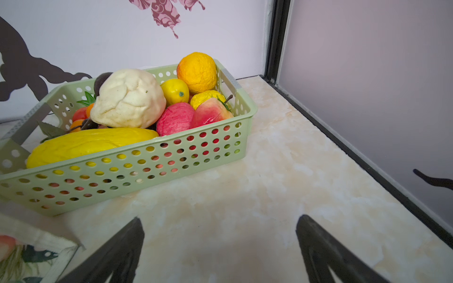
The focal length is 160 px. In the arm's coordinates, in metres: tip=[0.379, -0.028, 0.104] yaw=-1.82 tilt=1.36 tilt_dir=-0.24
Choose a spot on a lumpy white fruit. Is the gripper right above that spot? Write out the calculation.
Lumpy white fruit: at (127, 97)
Where the gripper would land: (225, 268)
Gap right in the picture: about -0.106 m
Gap up in the picture: about 0.131 m
Picture right, in the arm's axes = (cos(yaw), sin(yaw)) = (cos(-1.82), sin(-1.82)) = (-0.247, -0.969)
Picture up, in the arm's axes = (-sin(yaw), cos(yaw)) = (0.969, -0.247)
Move = gap right * picture right + gap up * picture up = -0.106 * (-0.247, -0.969) + 0.131 * (0.969, -0.247) = (0.153, 0.070) m
New position = tip + move = (0.379, -0.028) + (0.153, 0.070) = (0.532, 0.042) m
Distance to move = sqrt(0.153^2 + 0.070^2) = 0.168 m
Lined up (within 0.02 m)? 0.168 >= 0.02, so no
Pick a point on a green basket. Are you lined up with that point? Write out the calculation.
Green basket: at (122, 176)
Where the gripper would land: (225, 268)
Gap right in the picture: about -0.120 m
Gap up in the picture: about 0.080 m
Picture right, in the arm's axes = (cos(yaw), sin(yaw)) = (cos(-1.82), sin(-1.82)) = (-0.247, -0.969)
Picture up, in the arm's axes = (-sin(yaw), cos(yaw)) = (0.969, -0.247)
Move = gap right * picture right + gap up * picture up = -0.120 * (-0.247, -0.969) + 0.080 * (0.969, -0.247) = (0.107, 0.097) m
New position = tip + move = (0.379, -0.028) + (0.107, 0.097) = (0.486, 0.069) m
Distance to move = sqrt(0.107^2 + 0.097^2) = 0.144 m
Lined up (within 0.02 m)? 0.144 >= 0.02, so no
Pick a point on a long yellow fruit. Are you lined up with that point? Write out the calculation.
Long yellow fruit: at (91, 143)
Where the gripper would land: (225, 268)
Gap right in the picture: about -0.135 m
Gap up in the picture: about 0.084 m
Picture right, in the arm's axes = (cos(yaw), sin(yaw)) = (cos(-1.82), sin(-1.82)) = (-0.247, -0.969)
Picture up, in the arm's axes = (-sin(yaw), cos(yaw)) = (0.969, -0.247)
Move = gap right * picture right + gap up * picture up = -0.135 * (-0.247, -0.969) + 0.084 * (0.969, -0.247) = (0.115, 0.110) m
New position = tip + move = (0.379, -0.028) + (0.115, 0.110) = (0.494, 0.082) m
Distance to move = sqrt(0.115^2 + 0.110^2) = 0.159 m
Lined up (within 0.02 m)? 0.159 >= 0.02, so no
